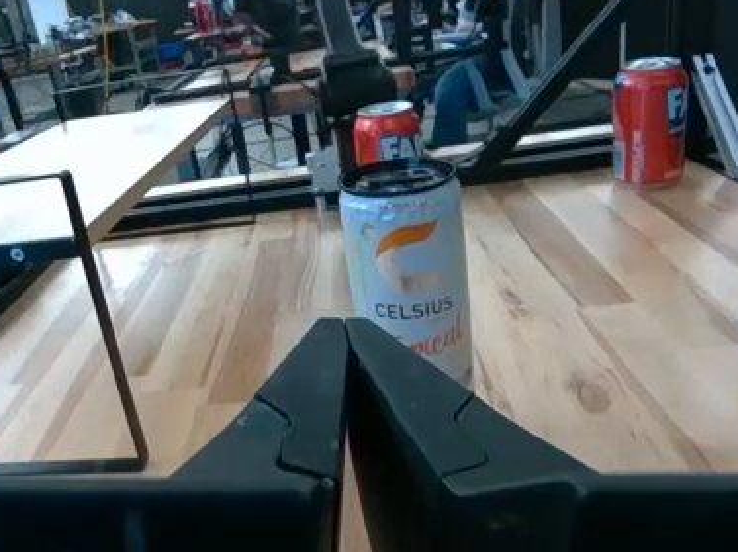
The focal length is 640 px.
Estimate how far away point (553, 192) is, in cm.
68.3
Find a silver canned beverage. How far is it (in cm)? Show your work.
Location: (400, 192)
Edge pixels: (351, 278), (464, 269)
Apparent size = √((464 − 351)² + (278 − 269)²) = 113 px
Actual size ≈ 5.4 cm
Distance = focal length × actual size / apparent size = 640 × 5.4 / 113 = 30.6 cm
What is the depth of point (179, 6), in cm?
390.7
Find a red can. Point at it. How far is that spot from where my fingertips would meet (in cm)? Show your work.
Where the fingertips would meet: pixel (348, 349), depth ≈ 11.0 cm
Red can: pixel (652, 83), depth ≈ 62.2 cm
Forward = object depth − fingertip depth = 62.2 − 11.0 = 51.2 cm
Right of the fingertips ≈ 34.9 cm
Down from the fingertips ≈ -17.3 cm
Distance = √(forward² + right² + down²) = √(51.2² + 34.9² + (-17.3)²) = 64.3 cm
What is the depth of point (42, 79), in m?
4.089
